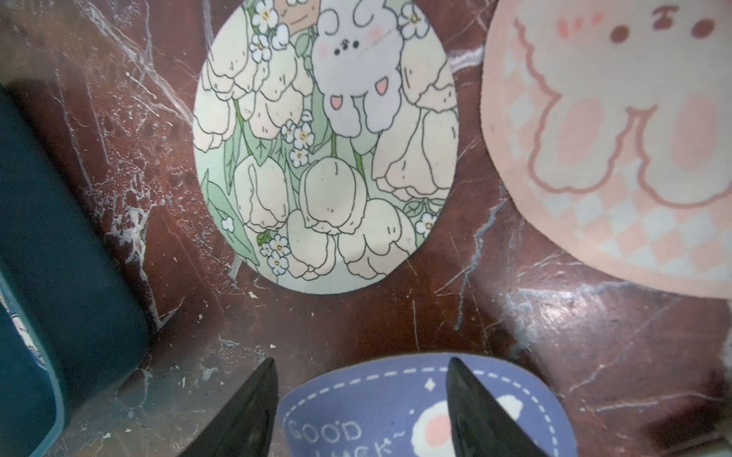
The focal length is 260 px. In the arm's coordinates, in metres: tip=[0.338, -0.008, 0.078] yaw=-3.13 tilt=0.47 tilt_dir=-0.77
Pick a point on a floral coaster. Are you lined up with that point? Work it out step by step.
Floral coaster: pixel (329, 150)
Going straight down, the gripper lands at: (398, 298)
Offset right in the image ≈ -0.042 m
Offset up in the image ≈ 0.083 m
Image right, in the arm's axes = (cos(yaw), sin(yaw)) = (cos(-3.13), sin(-3.13)) = (-1.000, -0.012)
Image up, in the arm's axes = (-sin(yaw), cos(yaw)) = (0.012, -1.000)
Move = offset right · image right + offset up · image up = -0.042 · (-1.000, -0.012) + 0.083 · (0.012, -1.000) = (0.043, -0.082) m
Target = tip + move = (0.338, -0.008) + (0.043, -0.082) = (0.381, -0.090) m
Distance to move = √(0.043² + (-0.082)²) = 0.093 m
Lined up (within 0.02 m)? 0.093 ≥ 0.02, so no
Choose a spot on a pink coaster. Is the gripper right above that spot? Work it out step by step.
Pink coaster: pixel (617, 138)
Going straight down, the gripper lands at: (398, 298)
Offset right in the image ≈ 0.094 m
Offset up in the image ≈ 0.082 m
Image right, in the arm's axes = (cos(yaw), sin(yaw)) = (cos(-3.13), sin(-3.13)) = (-1.000, -0.012)
Image up, in the arm's axes = (-sin(yaw), cos(yaw)) = (0.012, -1.000)
Move = offset right · image right + offset up · image up = 0.094 · (-1.000, -0.012) + 0.082 · (0.012, -1.000) = (-0.093, -0.083) m
Target = tip + move = (0.338, -0.008) + (-0.093, -0.083) = (0.245, -0.091) m
Distance to move = √((-0.093)² + (-0.083)²) = 0.125 m
Lined up (within 0.02 m)? 0.125 ≥ 0.02, so no
